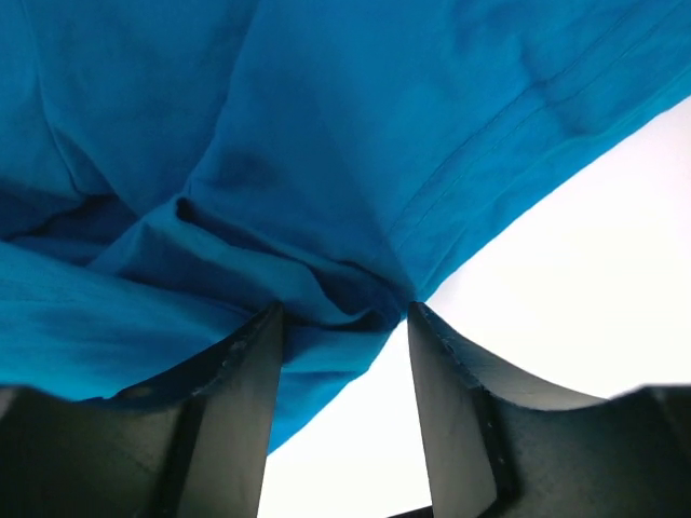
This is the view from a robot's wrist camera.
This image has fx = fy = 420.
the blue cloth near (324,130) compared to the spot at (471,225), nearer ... the blue cloth near (324,130)
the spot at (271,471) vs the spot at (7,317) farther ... the spot at (271,471)
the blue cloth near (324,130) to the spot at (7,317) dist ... 11.2 cm
